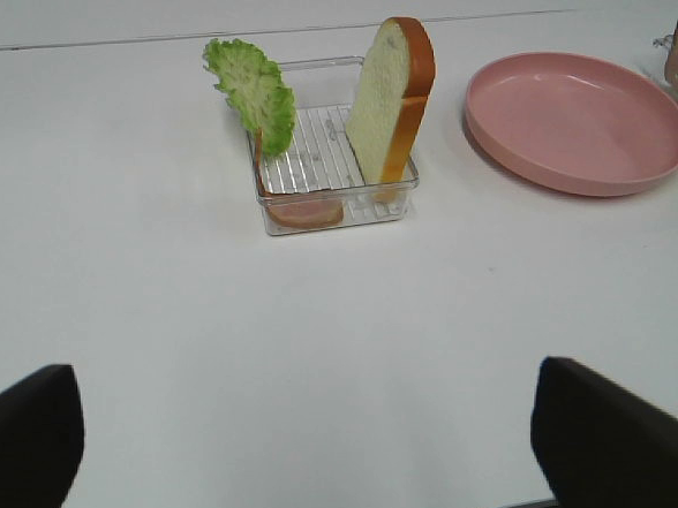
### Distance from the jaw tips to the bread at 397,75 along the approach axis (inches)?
14.4 in.

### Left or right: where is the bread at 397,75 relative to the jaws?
Right.

